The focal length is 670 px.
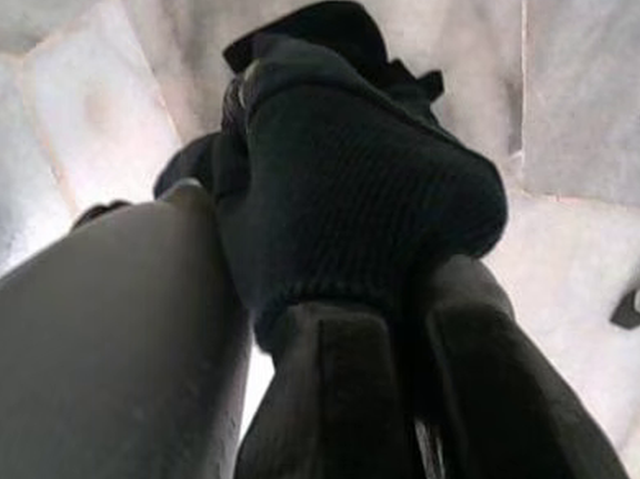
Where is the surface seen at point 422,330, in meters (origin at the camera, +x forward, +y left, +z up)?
(0.073, -0.011, -0.010)

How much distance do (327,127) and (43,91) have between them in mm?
551

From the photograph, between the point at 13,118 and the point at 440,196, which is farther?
the point at 13,118

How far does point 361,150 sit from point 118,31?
1.764 ft

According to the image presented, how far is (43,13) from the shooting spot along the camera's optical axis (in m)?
0.571

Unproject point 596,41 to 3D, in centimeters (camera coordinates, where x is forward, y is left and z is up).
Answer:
(60.1, -24.6, 17.6)

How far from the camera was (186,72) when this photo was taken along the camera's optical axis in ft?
1.917

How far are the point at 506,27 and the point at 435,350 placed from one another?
58.2 cm

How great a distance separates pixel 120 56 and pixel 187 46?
6.1cm

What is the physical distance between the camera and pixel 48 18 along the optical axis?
1.879 feet

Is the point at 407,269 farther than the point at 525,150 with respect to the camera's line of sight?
No

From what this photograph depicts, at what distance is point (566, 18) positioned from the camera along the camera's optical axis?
0.594 m

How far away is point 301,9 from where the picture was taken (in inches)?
23.33

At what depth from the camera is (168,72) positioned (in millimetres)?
584

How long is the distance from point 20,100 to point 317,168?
56.7 cm

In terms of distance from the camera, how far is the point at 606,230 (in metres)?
0.633

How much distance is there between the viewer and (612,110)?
2.015ft

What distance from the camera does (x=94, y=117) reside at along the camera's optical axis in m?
0.590

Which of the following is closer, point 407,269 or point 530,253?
point 407,269

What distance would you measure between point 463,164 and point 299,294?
0.115ft

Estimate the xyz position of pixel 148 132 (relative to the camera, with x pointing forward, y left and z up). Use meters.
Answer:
(0.594, 0.156, 0.098)
